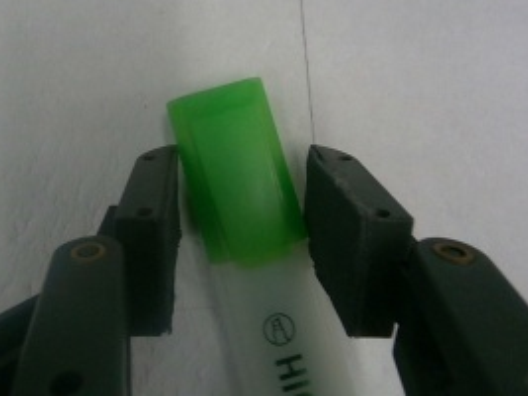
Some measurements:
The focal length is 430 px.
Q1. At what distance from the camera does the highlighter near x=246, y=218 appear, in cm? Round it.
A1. Roughly 10 cm

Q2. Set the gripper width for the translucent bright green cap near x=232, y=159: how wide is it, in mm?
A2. Roughly 23 mm

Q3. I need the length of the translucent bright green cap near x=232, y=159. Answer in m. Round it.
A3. Roughly 0.04 m

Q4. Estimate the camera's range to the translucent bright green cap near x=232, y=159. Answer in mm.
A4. Roughly 97 mm

